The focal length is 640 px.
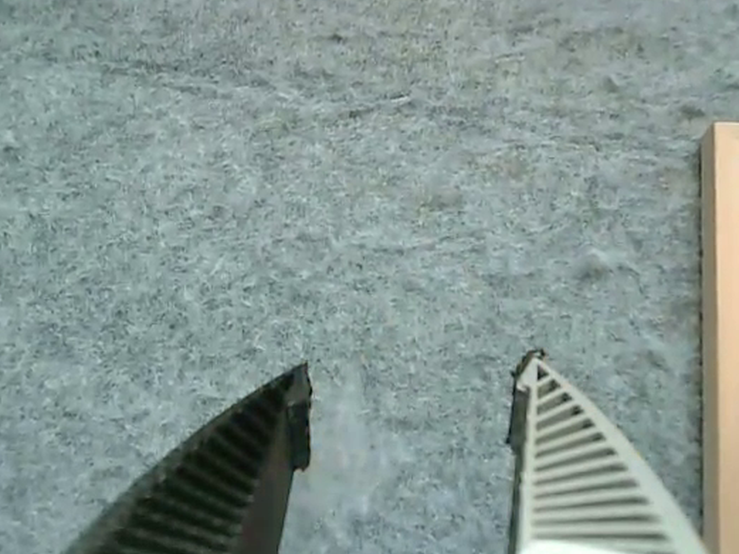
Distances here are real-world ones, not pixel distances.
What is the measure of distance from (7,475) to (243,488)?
116mm

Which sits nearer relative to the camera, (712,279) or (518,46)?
(712,279)

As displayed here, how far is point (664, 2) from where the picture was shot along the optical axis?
20.0cm

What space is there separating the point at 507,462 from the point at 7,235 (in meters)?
0.16

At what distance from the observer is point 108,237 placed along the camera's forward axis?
0.628 feet

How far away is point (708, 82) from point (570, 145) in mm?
44

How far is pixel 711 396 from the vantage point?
6.51 inches

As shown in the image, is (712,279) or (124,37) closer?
(712,279)

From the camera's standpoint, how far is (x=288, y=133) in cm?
19.6

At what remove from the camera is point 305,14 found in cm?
20.6

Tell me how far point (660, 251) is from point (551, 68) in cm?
6.3

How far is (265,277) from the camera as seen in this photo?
0.608 ft

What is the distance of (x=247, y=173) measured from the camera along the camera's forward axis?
194mm

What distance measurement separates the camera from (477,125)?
0.635ft

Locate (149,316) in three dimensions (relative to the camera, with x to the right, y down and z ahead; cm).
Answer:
(-6.4, 1.2, 18.4)

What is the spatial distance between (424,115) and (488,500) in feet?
0.37

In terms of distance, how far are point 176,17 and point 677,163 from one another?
16.0cm

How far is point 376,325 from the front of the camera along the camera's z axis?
180 mm

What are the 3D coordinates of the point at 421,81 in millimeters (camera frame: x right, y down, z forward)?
(16, -60, 198)

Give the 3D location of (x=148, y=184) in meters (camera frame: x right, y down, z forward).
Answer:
(-0.068, -0.028, 0.195)
